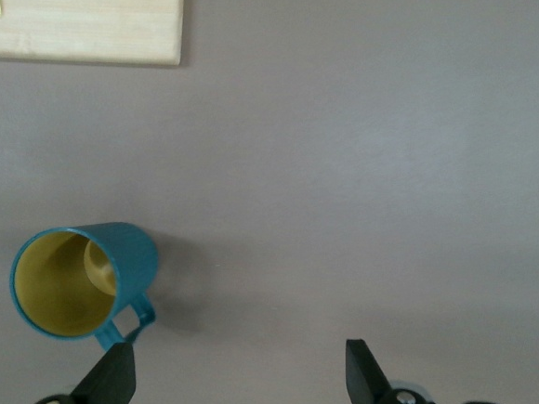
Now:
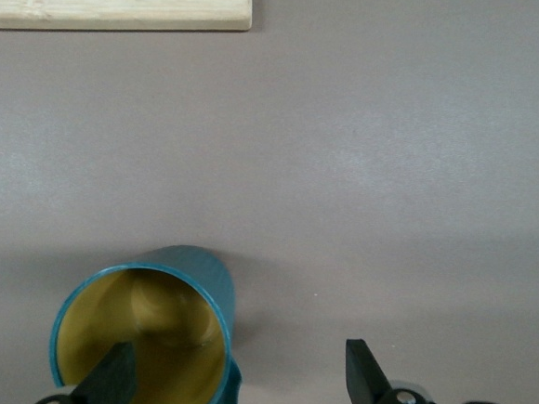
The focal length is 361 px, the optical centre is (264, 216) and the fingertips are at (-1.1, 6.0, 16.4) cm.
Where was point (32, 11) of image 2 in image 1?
[22, 48]
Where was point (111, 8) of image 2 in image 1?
[77, 48]
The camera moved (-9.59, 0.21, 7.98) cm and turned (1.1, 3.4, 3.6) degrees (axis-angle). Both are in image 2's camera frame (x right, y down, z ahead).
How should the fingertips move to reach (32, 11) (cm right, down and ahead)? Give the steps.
Same point in image 1: (22, 48)
Lens distortion: small
Corrected for the turn = (22, 48) rotated by (-1.1, -3.4, -3.6) degrees = (-19, 66)
Parallax in y = 66 - 11 = 55 px
Pixels from centre = 66 - 216 = -150 px
Depth = (focal length * move down - pixels from centre * move ahead) / parallax = (361 * 0.21 - (-150) * 7.98) / 55 = (75.81 - (-1197)) / 55 = 1272.81 / 55 = 23.1 cm
Right of the camera ≈ -15.0 cm
Down from the camera ≈ -13.3 cm
From the fingertips = (right, down, depth) - fingertips = (-15.0, -13.3, 23.1) - (-1.1, 6.0, 16.4) = (-13.9, -19.3, 6.7) cm
Would the fingertips close on that exact spot? no
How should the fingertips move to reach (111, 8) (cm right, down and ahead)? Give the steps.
Same point in image 1: (77, 48)
Lens distortion: small
Corrected for the turn = (77, 48) rotated by (-1.1, -3.4, -3.6) degrees = (40, 64)
Parallax in x = 40 - 111 = -71 px
Pixels from centre = 40 - 264 = -224 px
Depth = (focal length * move right - pixels from centre * move ahead) / parallax = (361 * (-9.59) - (-224) * 7.98) / (-71) = (-3461.99 - (-1787.52)) / (-71) = -1674.47 / (-71) = 23.6 cm
Right of the camera ≈ -10.1 cm
Down from the camera ≈ -13.8 cm
From the fingertips = (right, down, depth) - fingertips = (-10.1, -13.8, 23.6) - (-1.1, 6.0, 16.4) = (-9.0, -19.8, 7.2) cm
Would the fingertips close on that exact spot? no
